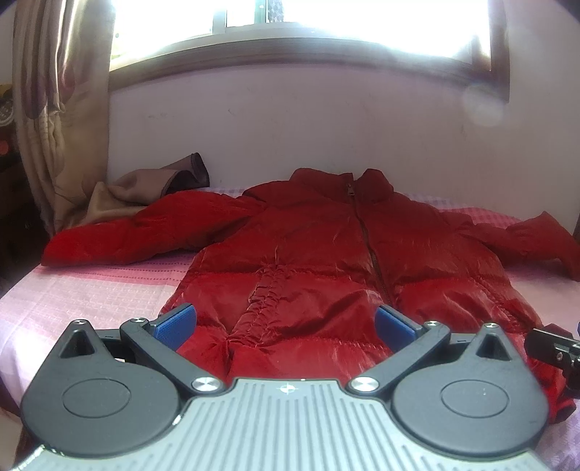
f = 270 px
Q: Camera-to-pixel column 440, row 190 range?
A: Pixel column 440, row 190 sits about 60.9 centimetres away.
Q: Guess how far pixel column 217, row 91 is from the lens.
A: Pixel column 217, row 91 sits about 58.9 centimetres away.
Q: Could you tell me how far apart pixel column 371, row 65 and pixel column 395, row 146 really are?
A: Close to 20.8 centimetres.
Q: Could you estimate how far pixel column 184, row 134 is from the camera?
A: About 64.6 centimetres from the camera.
